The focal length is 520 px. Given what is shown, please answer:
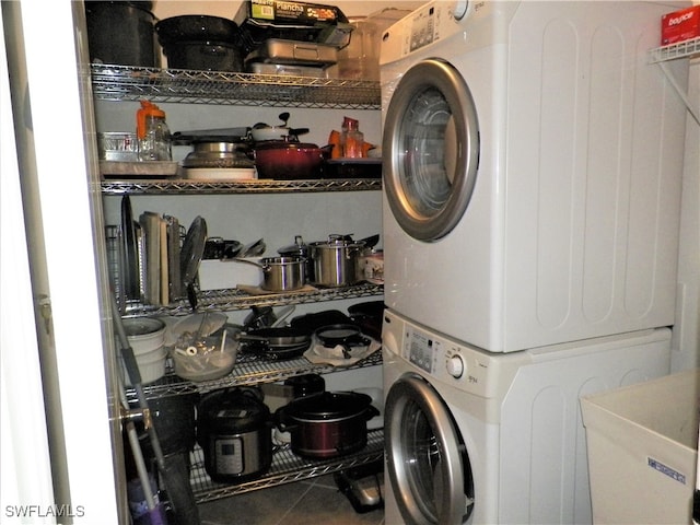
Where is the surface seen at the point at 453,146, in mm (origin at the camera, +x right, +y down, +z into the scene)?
(284, -320, 1433)

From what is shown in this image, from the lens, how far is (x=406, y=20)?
1.58 meters

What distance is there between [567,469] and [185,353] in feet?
4.31

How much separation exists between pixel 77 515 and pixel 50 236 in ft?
0.97

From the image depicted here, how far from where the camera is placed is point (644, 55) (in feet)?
4.56

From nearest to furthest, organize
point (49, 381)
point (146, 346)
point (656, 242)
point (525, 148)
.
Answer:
point (49, 381) → point (525, 148) → point (656, 242) → point (146, 346)

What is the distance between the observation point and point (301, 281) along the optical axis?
2.14 metres

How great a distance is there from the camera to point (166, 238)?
186cm

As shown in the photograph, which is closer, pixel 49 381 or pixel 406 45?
pixel 49 381

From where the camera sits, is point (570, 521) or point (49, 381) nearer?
point (49, 381)

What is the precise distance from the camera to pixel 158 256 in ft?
6.08

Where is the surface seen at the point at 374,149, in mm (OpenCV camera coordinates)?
(107, -491, 2262)

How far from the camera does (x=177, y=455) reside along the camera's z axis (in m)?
1.93

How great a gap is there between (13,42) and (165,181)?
4.21 feet

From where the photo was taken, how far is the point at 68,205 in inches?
19.9

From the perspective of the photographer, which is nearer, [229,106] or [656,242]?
[656,242]

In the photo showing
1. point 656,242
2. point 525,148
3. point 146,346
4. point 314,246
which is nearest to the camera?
point 525,148

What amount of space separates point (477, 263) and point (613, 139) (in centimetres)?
50

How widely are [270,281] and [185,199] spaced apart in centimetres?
56

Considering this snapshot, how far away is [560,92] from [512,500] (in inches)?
41.6

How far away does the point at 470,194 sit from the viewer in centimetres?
131

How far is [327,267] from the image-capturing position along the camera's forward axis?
214 centimetres

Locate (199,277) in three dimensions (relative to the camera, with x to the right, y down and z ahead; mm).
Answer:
(-611, 60, 2117)
